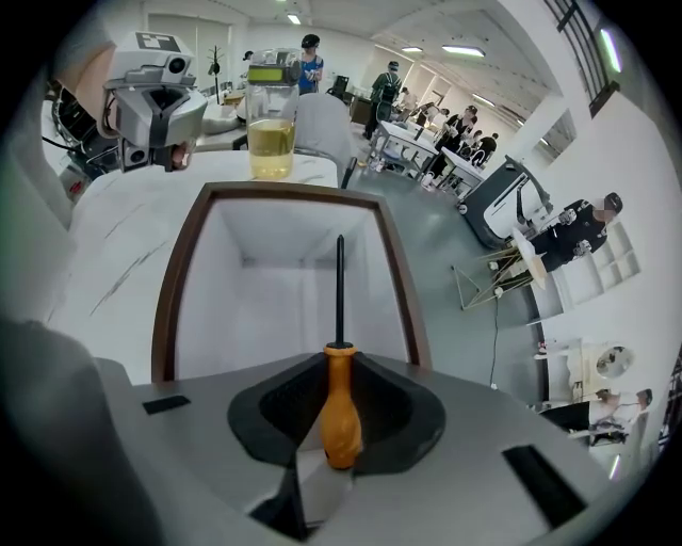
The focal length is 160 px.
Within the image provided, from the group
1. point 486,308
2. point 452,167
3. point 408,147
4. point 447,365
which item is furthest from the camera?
point 452,167

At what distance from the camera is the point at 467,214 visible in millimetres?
1784

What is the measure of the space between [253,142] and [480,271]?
2108 mm

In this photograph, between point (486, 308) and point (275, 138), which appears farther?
point (486, 308)

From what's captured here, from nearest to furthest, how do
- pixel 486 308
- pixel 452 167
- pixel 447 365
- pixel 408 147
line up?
pixel 447 365 < pixel 486 308 < pixel 408 147 < pixel 452 167

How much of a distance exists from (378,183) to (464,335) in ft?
5.477

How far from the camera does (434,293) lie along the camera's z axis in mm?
1155

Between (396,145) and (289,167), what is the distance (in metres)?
2.210

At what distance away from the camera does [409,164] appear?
178.1cm

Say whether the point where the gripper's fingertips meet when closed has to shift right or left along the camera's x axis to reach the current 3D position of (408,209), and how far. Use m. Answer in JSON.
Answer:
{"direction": "right", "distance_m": 0.684}

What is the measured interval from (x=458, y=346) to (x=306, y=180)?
4.664ft

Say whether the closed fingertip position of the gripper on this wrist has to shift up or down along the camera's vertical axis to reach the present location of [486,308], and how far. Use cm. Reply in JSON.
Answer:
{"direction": "down", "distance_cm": 28.9}

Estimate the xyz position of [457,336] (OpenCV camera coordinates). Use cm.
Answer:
(89.5, 48.4, 105.7)

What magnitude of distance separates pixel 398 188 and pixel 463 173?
1.104 metres

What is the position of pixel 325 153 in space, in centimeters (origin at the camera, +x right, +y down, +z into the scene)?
(-8.1, -56.7, 64.6)

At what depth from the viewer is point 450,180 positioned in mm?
1928

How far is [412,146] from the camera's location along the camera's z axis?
1.439m

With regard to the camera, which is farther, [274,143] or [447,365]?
[447,365]

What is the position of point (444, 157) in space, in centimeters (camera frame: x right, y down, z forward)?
(145.9, -167.8, 177.5)

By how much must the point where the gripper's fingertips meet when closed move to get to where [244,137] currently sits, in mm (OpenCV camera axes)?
(-387, -603, 361)

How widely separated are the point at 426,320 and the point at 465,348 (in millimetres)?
460

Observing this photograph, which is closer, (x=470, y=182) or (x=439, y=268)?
(x=439, y=268)

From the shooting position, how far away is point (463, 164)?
165.1cm

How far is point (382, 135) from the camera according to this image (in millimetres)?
1495

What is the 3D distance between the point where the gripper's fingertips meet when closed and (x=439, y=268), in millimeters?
1462

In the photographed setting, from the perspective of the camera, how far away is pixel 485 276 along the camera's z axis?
1469 mm

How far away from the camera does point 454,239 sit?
155.3 centimetres
